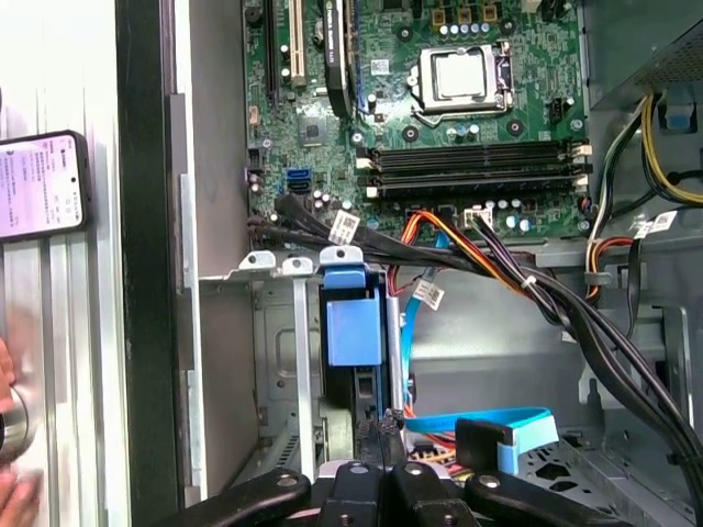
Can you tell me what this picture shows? It shows the inside of an open desktop computer with a green motherboard and bundled cables, with black gripper jaws at the bottom and a phone and part of a hand off to the left.
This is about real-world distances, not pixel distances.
Compute the norm of the vector from point (287, 52) to point (281, 503). 30.2 cm
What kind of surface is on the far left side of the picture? It is a silvery, ridged metal-looking surface.
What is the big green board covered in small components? A computer motherboard
Say the depth of the phone at pixel (43, 184). 33.8 cm
